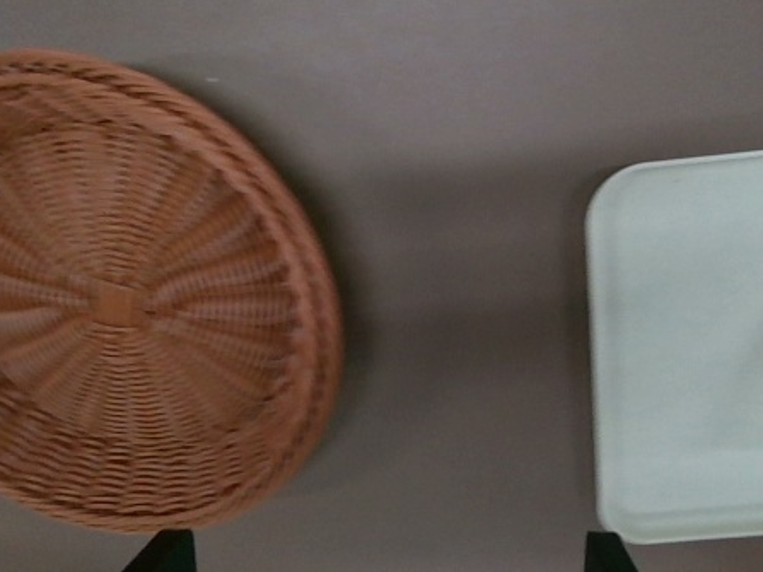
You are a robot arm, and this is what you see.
Left or right: where is the reddish-brown wicker basket located at (99, 286) relative to the jaws?
left
how far till the fingertips are even with the reddish-brown wicker basket located at (99, 286)
10.2 inches
How far are the gripper fingertips from the cream tray located at (697, 356)?
12.5 inches
In the wrist camera's image, what's the vertical gap between the reddish-brown wicker basket located at (99, 286) and the gripper's pointing direction?
1.4 inches up
